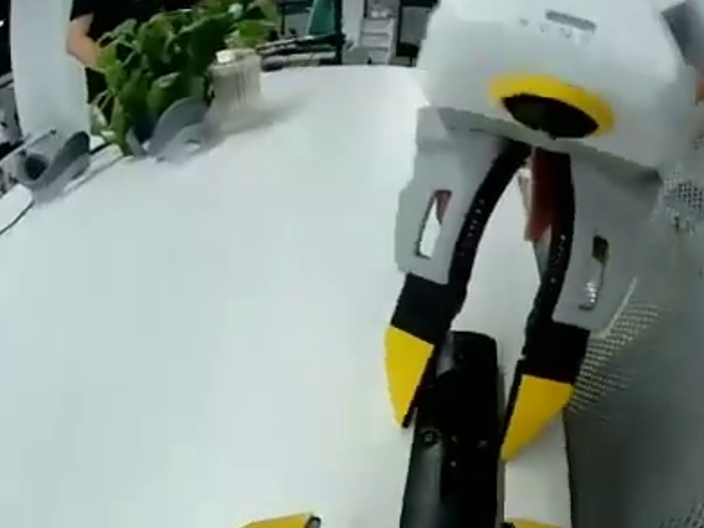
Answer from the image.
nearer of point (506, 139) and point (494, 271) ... Point (506, 139)
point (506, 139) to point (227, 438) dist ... 6.9 inches
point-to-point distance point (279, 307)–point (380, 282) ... 2.7 inches
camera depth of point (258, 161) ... 18.4 inches
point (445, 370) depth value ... 6.9 inches
